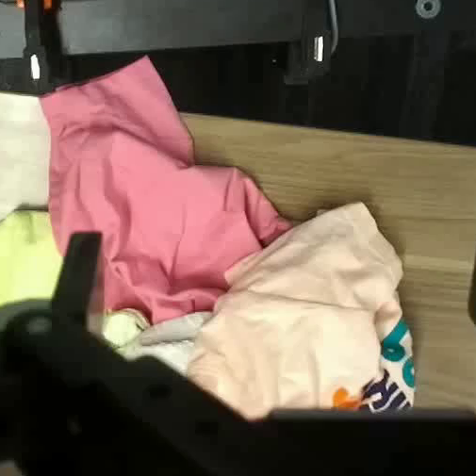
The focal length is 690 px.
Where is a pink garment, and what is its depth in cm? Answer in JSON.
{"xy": [184, 216], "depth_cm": 62.0}
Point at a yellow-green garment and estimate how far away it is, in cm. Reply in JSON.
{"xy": [8, 270], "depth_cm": 63.0}
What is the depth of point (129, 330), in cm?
63.6
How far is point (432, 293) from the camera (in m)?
0.651
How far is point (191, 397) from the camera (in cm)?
9.1
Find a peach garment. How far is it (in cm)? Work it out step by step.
Position in the image: (289, 350)
Endpoints: (204, 325), (398, 304)
Size in the image = sqrt((398 - 204)^2 + (325 - 304)^2) = 195 px
Real size: about 17.3 cm
Depth = focal length * real size / size in the image = 690 * 17.3 / 195 = 61.2 cm
